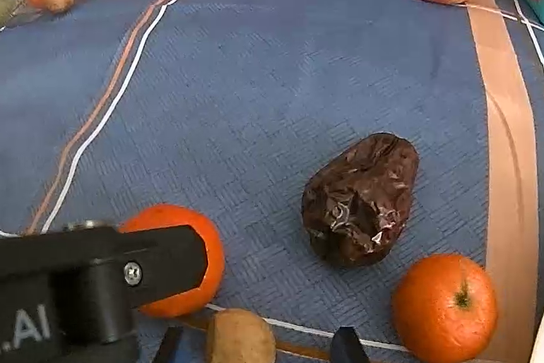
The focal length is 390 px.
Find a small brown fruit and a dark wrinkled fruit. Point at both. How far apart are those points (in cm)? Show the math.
Small brown fruit: pixel (239, 338), depth ≈ 11.5 cm
Dark wrinkled fruit: pixel (354, 206), depth ≈ 11.8 cm
Difference in the image plane ≈ 5.4 cm
Depth difference = 11.8 - 11.5 = 0.3 cm
Straight-line distance = √(difference in the image plane² + depth difference²) = √(5.4² + 0.3²) = 5.4 cm
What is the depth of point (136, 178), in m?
0.168
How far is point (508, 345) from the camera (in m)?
0.116
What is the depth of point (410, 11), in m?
0.190
